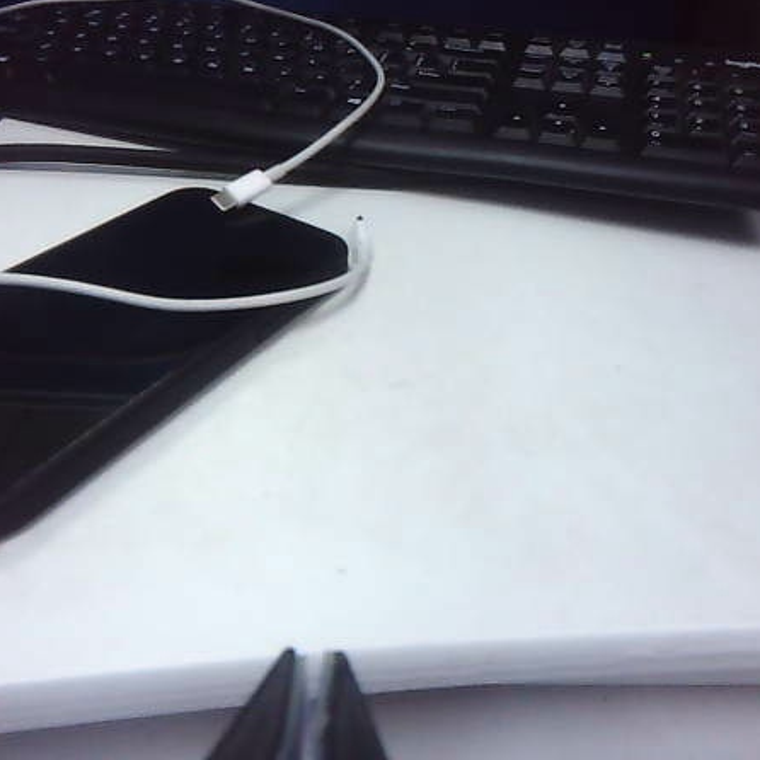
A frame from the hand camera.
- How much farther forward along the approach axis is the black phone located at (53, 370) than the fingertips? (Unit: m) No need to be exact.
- 0.12 metres from the fingertips.
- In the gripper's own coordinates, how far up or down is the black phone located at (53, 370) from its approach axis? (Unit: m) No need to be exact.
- The gripper should go 0.03 metres down.
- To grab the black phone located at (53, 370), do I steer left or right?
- Left, as far as I can tell.
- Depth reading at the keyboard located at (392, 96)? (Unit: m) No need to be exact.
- About 0.37 metres from the camera.
